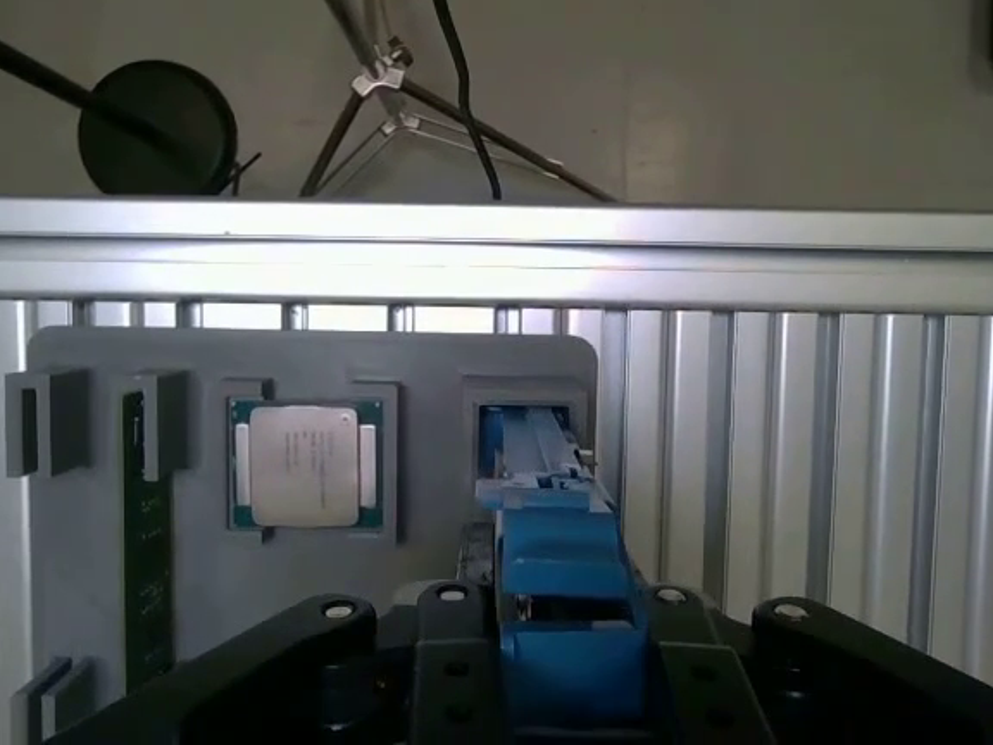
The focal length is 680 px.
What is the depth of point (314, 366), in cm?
24.3
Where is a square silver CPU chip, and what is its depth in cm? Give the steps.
Location: (304, 447)
Opposite edges: (304, 406), (304, 526)
Apparent size = 526 - 406 = 120 px
True size: about 4.2 cm
Depth = focal length * true size / apparent size = 680 * 4.2 / 120 = 23.8 cm
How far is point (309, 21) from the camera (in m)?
1.059
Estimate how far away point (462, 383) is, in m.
0.241
